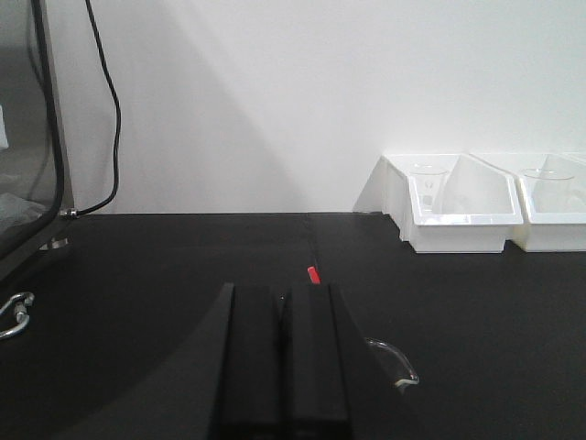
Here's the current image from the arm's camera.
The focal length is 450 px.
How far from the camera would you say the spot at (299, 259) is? ~0.658 meters
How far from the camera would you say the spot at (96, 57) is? ~0.791 meters
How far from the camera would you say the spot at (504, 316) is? ~0.508 meters
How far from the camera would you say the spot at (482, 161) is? ~0.781 meters
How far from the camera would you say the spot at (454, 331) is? ~0.480 meters
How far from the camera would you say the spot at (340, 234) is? ~0.757 meters
